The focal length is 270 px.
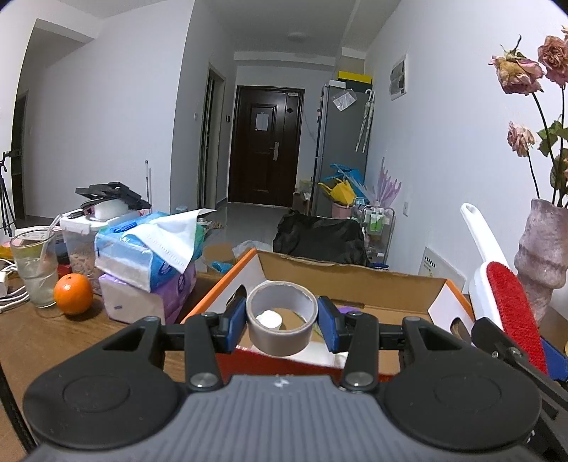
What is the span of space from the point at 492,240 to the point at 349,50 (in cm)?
378.6

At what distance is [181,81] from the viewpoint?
220.8cm

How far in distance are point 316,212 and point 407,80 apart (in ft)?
5.670

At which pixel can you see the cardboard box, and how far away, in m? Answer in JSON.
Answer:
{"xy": [349, 283], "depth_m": 0.410}

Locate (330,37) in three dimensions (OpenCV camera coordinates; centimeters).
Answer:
(66.4, -278.4, 290.0)

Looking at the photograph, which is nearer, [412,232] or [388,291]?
[388,291]

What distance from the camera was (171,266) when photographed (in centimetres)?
29.9

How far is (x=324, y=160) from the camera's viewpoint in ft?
9.076

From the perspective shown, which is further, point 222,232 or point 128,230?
point 222,232

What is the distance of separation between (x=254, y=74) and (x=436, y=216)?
408.1cm

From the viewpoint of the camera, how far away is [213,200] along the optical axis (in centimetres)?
386.6

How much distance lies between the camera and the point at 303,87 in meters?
4.054

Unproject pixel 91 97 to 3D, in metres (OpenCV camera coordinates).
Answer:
(-2.191, -1.590, 2.122)

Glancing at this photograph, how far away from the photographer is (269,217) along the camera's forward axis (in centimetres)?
388.6

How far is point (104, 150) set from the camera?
2.309 metres

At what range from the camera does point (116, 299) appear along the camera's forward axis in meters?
0.288

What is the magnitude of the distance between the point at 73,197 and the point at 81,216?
3.096 metres
